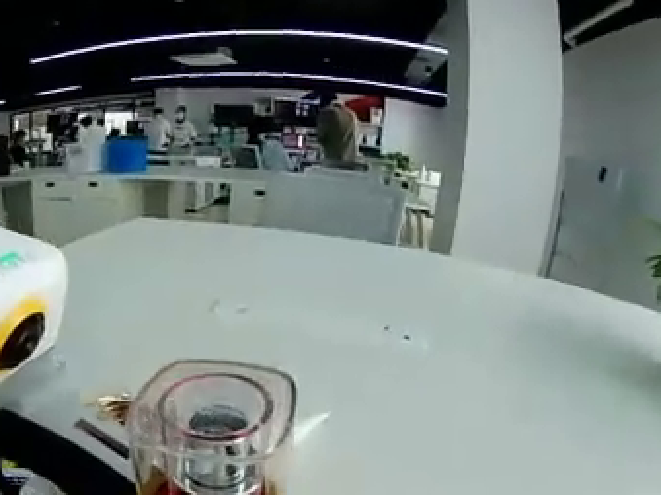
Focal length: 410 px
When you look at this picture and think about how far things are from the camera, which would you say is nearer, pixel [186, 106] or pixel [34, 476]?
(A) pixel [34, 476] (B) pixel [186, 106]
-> (A)
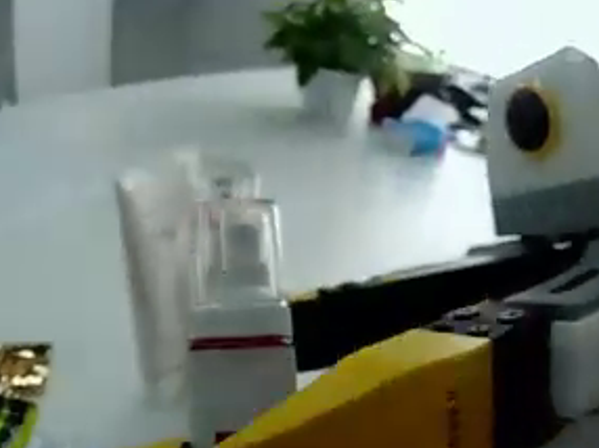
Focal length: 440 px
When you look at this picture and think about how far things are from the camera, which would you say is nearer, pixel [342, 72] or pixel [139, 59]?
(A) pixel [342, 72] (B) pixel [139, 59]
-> (A)
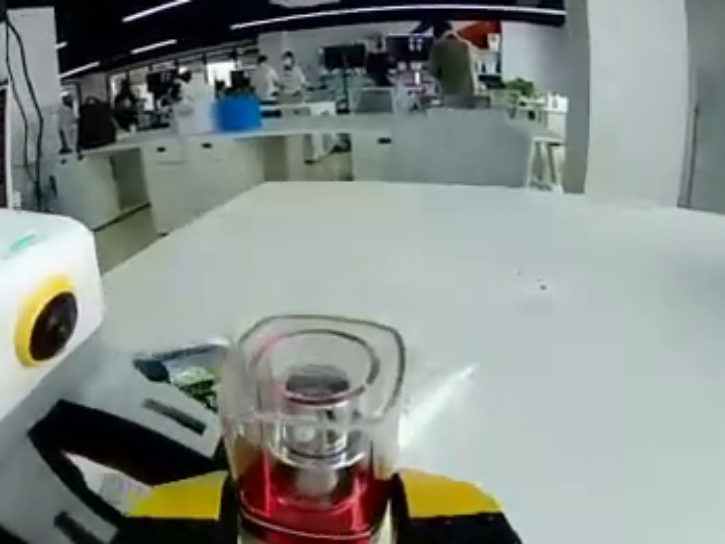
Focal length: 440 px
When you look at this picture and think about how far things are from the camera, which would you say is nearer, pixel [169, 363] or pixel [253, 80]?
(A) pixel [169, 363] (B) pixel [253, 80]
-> (A)
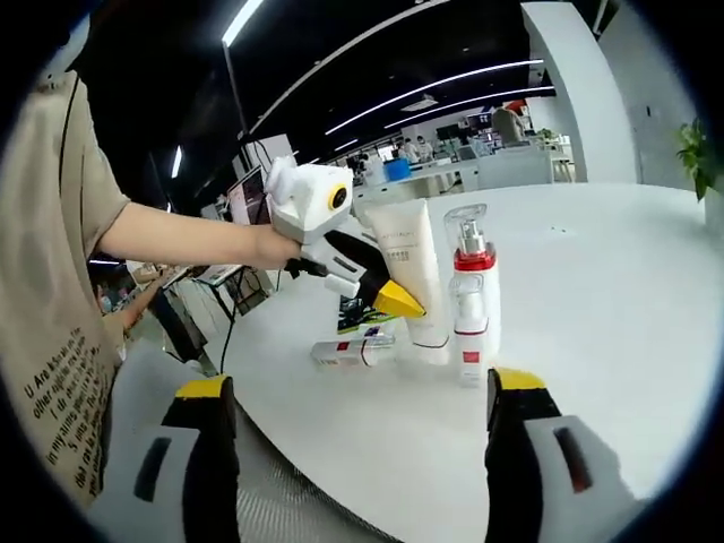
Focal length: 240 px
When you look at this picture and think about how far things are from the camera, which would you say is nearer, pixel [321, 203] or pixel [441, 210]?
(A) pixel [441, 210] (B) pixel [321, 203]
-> (B)
